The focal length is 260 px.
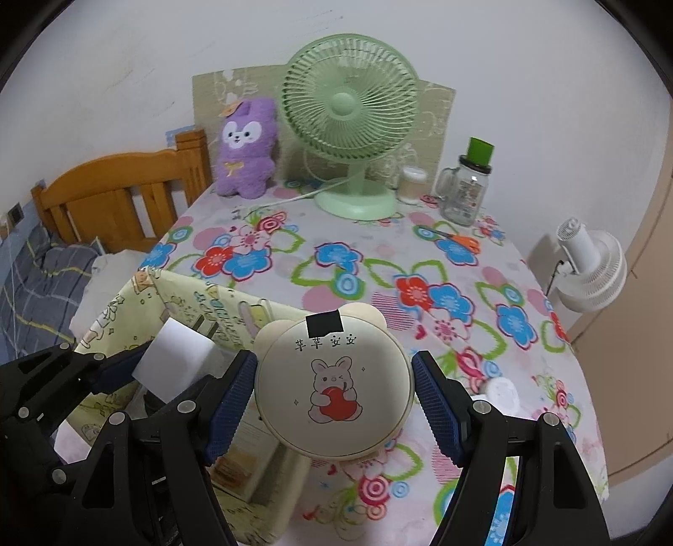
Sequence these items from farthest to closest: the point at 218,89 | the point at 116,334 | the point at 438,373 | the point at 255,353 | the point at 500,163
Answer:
the point at 500,163 → the point at 218,89 → the point at 116,334 → the point at 255,353 → the point at 438,373

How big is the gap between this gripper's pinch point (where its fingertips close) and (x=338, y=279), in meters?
0.217

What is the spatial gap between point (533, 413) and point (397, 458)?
179mm

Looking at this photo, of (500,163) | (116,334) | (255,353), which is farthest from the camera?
(500,163)

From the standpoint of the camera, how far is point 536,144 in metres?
0.443

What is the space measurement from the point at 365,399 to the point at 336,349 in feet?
0.093

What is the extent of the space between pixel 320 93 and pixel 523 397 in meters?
0.474

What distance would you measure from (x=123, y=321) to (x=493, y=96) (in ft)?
2.491

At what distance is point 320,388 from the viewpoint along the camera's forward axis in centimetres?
10.9

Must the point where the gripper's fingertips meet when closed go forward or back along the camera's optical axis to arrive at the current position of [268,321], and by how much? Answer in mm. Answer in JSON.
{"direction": "forward", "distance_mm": 56}

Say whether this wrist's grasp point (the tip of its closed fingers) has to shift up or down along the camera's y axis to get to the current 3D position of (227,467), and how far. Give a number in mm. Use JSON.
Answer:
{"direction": "down", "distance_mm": 98}

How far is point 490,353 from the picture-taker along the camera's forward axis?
27.3 cm

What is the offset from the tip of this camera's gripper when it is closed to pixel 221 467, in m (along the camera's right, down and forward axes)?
(-0.086, 0.098, 0.017)

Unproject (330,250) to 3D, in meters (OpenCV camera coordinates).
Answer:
(-0.006, -0.056, 0.385)

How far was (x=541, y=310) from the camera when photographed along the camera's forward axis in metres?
0.333

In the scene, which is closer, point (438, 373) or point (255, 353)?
point (438, 373)

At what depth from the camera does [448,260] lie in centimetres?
39.8

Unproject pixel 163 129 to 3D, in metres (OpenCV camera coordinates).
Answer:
(-0.435, -0.403, 0.457)

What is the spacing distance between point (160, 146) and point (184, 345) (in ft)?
2.159

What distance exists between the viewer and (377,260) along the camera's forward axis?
383mm

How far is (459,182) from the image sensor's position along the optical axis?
0.444 metres

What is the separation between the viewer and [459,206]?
46.9cm

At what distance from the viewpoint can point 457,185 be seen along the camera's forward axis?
0.452 m

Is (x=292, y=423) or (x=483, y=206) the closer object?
(x=292, y=423)

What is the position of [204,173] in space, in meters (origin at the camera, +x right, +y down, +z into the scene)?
(-0.313, -0.276, 0.524)

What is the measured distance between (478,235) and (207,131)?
26.07 inches

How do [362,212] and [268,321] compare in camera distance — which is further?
[362,212]
